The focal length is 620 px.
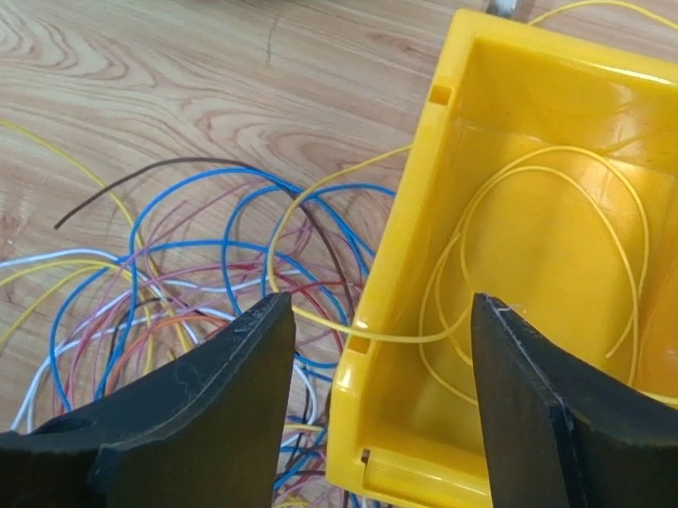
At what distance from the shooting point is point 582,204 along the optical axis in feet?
0.888

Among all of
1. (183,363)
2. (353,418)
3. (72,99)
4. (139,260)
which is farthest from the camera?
(72,99)

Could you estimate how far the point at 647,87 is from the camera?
8.05 inches

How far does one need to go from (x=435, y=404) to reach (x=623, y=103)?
14.5cm

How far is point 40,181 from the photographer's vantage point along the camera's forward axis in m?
0.321

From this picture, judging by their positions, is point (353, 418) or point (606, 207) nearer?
point (353, 418)

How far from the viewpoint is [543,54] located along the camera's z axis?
0.209m

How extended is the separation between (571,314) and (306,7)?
20.0 cm

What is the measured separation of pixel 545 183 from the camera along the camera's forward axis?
10.84 inches

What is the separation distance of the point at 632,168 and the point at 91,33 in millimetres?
282

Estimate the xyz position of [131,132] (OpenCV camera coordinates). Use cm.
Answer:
(-10.4, -6.2, 31.8)

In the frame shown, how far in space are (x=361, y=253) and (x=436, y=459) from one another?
3.97 inches

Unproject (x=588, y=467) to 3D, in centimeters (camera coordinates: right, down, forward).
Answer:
(2.6, 2.2, 6.3)

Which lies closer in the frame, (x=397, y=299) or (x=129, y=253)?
(x=397, y=299)

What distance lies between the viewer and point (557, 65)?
21.1 centimetres

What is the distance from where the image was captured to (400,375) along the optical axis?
266 millimetres

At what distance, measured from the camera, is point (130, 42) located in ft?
1.071

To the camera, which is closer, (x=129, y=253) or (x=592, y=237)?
(x=592, y=237)

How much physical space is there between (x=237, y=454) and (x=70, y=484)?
50 mm

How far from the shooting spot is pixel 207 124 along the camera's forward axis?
1.022ft

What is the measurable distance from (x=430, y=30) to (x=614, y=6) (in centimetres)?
9.0

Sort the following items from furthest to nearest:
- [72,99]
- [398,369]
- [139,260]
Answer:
[72,99], [139,260], [398,369]

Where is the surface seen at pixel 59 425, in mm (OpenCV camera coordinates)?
(-34, 21, 77)
